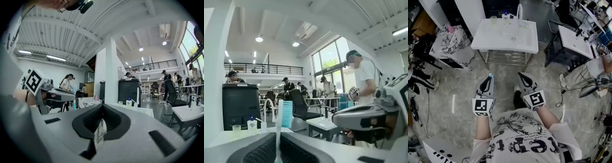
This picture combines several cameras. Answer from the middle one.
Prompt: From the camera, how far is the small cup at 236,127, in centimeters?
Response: 55.4cm

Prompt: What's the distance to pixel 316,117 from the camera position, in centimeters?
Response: 167.9cm

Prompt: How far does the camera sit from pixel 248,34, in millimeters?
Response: 5080mm

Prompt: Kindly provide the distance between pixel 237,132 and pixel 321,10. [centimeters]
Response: 253.6cm

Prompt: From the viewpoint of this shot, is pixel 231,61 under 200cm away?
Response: no

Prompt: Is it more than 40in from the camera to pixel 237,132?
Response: no

